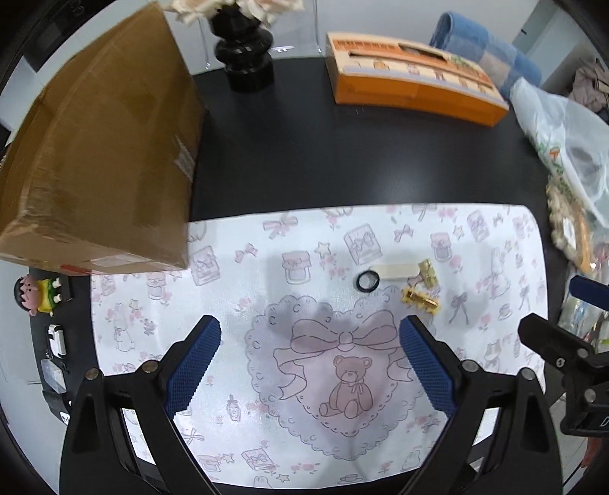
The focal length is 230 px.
Q: If you measured from the camera, would the spot at [249, 111] or the mat near [228, 267] be closer?
A: mat near [228, 267]
Q: If you stretched a string from the small block near [396, 271] straight to the spot at [134, 116], how long would it be in centimeters?
A: 30.3
Q: I want to know how far the small block near [396, 271] is from the camera. [centimeters]
A: 24.6
Q: Let me check the distance from the mat near [228, 267] to the long carton near [411, 84]. [centimeters]
A: 34.7
Q: Measure the straight-line distance from the spot at [229, 336] to the spot at [359, 187]. [centimeters]
A: 23.2
Q: How far would I have to move to get from the spot at [238, 339] to the spot at [249, 111] in a straight line in centimeters?
A: 31.2
Q: Which is the far one, the spot at [229, 336] or the spot at [134, 116]?
A: spot at [229, 336]
Q: Would you say the long carton near [411, 84] sits under 10 centimetres away from the camera? (Y/N)
A: N.
